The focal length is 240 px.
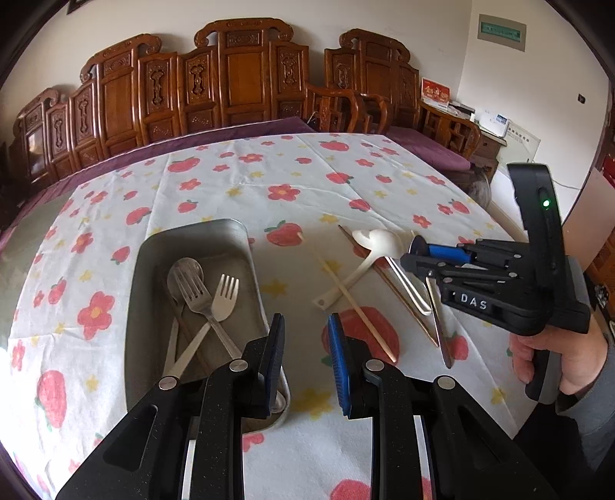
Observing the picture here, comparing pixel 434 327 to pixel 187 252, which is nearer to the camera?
pixel 434 327

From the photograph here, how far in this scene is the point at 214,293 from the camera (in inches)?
9.50

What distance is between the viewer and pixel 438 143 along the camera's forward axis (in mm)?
1113

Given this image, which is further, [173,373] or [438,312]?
[438,312]

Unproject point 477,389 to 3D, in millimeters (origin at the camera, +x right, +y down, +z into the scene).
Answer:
(184, 137, 177)

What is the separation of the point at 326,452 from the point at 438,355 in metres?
0.149

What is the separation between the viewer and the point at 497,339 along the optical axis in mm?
217

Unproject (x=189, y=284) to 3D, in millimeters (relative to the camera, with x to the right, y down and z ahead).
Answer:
(-126, 24, 230)

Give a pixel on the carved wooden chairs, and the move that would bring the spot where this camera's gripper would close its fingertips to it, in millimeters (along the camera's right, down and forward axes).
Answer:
[238,77], offset (-349, -977, 770)

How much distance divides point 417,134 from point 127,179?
56.95 inches

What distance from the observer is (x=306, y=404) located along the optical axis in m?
0.174

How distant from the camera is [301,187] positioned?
402mm

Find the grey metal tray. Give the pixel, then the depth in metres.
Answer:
(146, 269), 0.211 metres

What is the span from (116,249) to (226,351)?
250mm

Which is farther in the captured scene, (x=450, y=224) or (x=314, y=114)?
(x=314, y=114)

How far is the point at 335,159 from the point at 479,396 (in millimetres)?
514

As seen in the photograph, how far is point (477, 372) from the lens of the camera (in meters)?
0.190

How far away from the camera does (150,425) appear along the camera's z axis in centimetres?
4.8

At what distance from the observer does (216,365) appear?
189 mm
